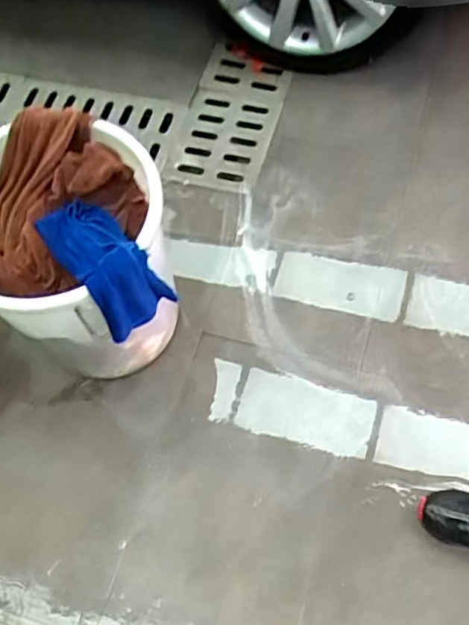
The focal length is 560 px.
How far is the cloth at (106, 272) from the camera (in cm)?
99.9
